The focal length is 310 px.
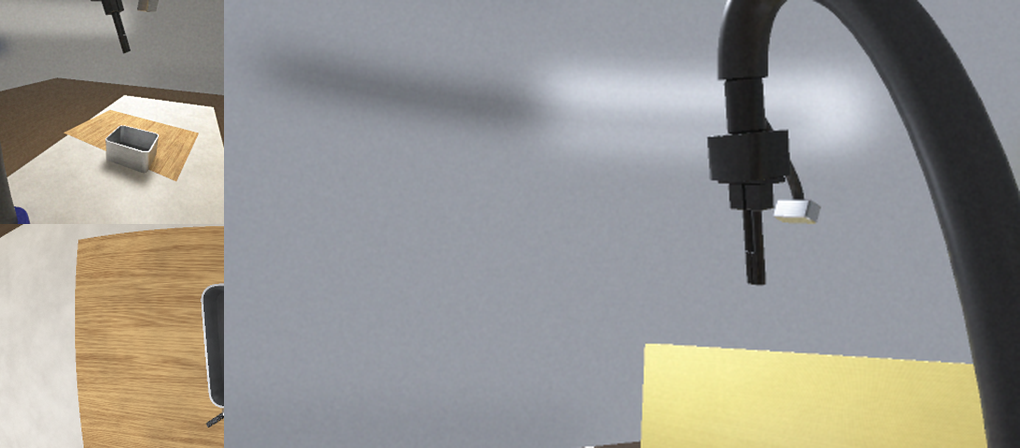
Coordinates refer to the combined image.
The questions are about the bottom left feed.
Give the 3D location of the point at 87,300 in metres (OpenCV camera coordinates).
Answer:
(-0.038, -0.052, 0.463)

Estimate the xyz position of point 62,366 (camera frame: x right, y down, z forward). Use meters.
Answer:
(-0.080, 0.045, 0.497)

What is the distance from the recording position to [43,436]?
54.0 centimetres

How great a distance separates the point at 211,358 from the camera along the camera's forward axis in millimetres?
322

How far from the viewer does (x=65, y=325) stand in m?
0.487

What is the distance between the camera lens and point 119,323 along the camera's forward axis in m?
0.435

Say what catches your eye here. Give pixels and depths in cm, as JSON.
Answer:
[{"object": "bolt", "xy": [220, 417], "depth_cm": 35.6}]

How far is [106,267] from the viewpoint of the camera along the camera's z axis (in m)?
0.443

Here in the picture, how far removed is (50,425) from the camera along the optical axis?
52.7cm

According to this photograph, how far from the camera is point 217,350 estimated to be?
34.7 cm

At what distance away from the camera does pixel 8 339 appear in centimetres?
56.5
